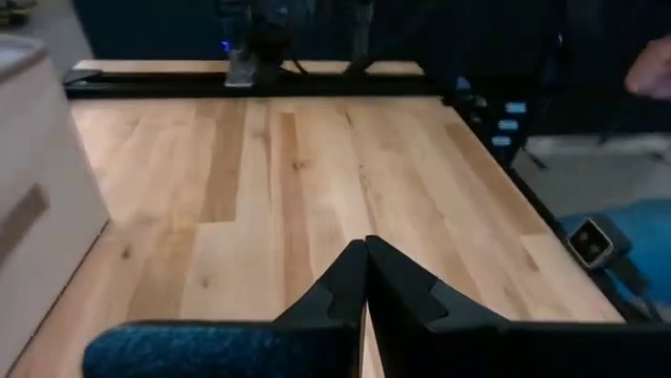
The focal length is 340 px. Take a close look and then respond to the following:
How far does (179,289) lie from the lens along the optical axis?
341mm

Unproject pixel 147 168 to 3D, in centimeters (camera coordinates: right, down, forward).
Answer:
(-27.1, -3.3, 48.0)

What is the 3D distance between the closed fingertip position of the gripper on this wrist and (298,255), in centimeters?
28.5

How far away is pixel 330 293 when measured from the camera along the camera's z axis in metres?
0.07

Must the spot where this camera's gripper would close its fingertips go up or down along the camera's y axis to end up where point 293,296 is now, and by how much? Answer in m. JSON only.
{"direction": "down", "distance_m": 0.087}

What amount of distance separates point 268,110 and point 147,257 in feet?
1.15

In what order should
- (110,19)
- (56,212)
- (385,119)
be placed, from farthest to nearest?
1. (110,19)
2. (385,119)
3. (56,212)

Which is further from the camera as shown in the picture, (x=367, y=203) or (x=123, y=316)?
(x=367, y=203)

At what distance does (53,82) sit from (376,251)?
1.115 feet

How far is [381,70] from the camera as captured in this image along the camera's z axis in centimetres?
79.9

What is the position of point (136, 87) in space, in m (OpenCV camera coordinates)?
(-0.380, -0.197, 0.636)

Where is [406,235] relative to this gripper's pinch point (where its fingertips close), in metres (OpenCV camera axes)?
(0.074, 0.035, 0.311)

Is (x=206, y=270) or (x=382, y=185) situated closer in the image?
(x=206, y=270)

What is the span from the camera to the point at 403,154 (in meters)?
0.55

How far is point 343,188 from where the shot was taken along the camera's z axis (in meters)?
0.48

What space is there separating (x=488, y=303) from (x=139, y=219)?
40.8 cm

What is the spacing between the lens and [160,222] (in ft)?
1.33

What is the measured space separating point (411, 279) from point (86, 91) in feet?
2.45

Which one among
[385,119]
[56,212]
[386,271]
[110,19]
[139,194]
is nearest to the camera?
[386,271]

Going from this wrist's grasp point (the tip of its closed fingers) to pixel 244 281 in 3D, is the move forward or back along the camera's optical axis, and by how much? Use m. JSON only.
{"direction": "forward", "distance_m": 0.245}

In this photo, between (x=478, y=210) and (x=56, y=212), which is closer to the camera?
(x=56, y=212)

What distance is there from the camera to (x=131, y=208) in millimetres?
420

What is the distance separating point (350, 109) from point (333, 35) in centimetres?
68.9

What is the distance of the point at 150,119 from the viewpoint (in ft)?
1.90

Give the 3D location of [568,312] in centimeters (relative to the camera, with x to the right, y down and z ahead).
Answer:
(24.4, 12.7, 35.5)

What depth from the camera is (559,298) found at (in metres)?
0.37

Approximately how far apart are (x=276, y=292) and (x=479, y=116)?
2.081 ft
